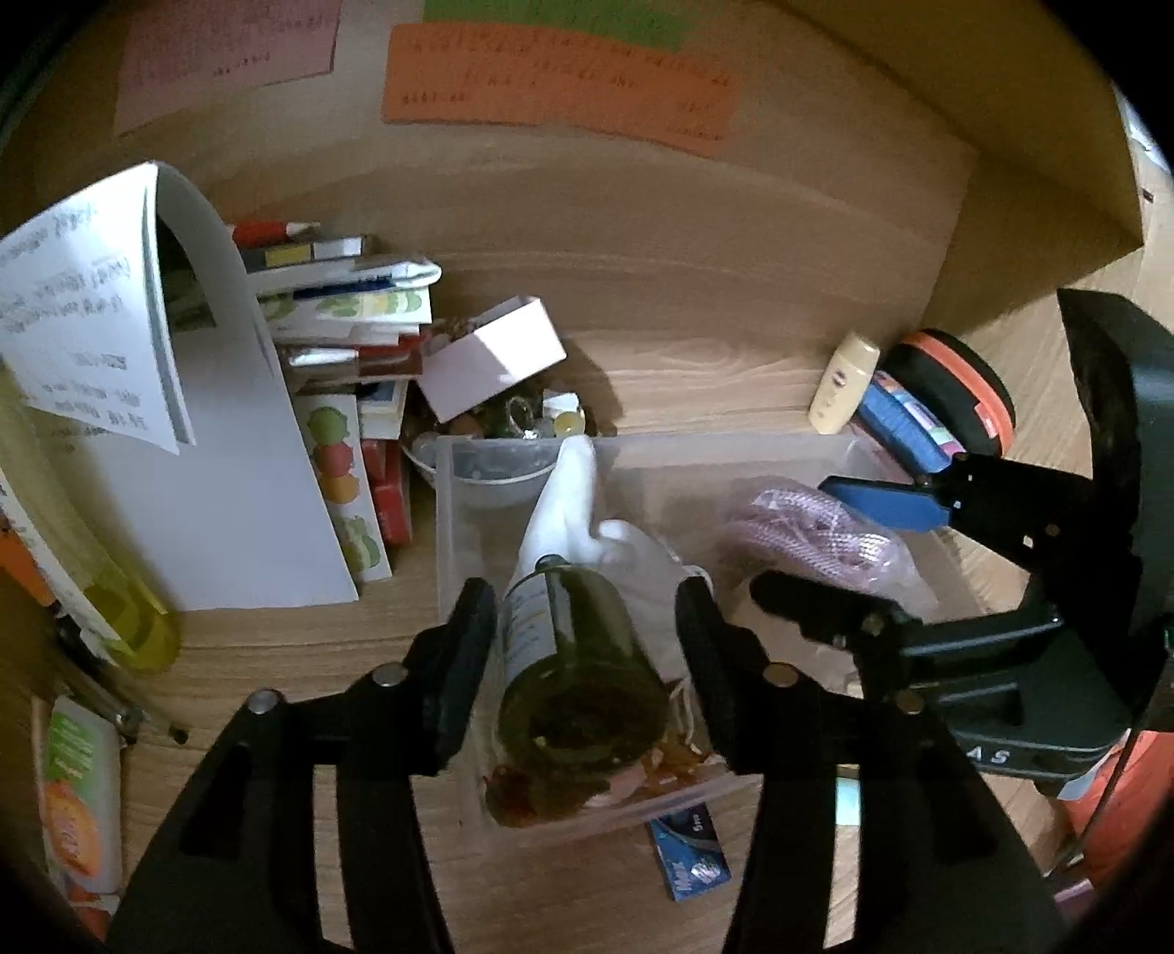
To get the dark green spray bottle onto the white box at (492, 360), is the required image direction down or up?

Up

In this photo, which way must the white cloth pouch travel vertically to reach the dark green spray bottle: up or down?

Down

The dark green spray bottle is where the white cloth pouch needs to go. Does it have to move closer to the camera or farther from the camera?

Closer

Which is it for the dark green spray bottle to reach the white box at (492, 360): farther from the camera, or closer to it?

Farther

